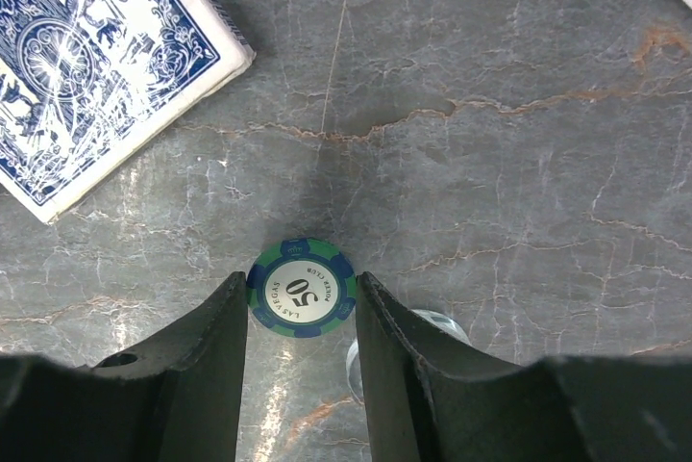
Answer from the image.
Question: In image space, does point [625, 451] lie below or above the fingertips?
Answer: Below

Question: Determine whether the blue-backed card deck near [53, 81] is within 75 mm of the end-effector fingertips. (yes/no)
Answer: No

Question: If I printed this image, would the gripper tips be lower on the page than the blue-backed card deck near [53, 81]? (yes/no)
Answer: Yes

